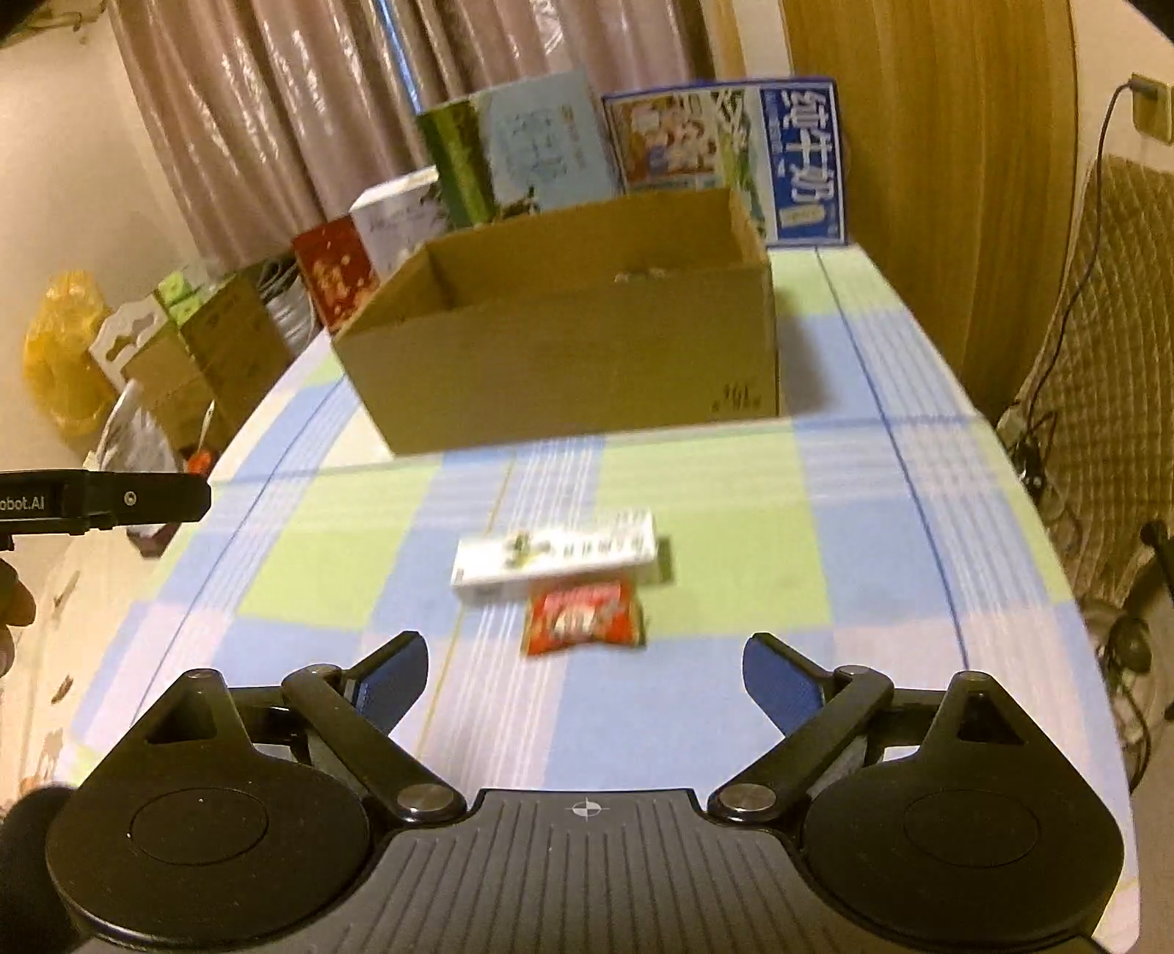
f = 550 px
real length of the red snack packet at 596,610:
68 mm
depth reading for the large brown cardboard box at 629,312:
352 mm
